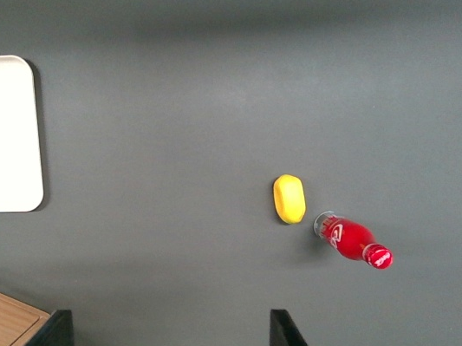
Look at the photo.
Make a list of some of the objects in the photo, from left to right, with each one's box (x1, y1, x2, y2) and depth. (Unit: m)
1. yellow soap bar: [273, 174, 306, 224], 0.538 m
2. red bottle: [314, 212, 394, 270], 0.449 m

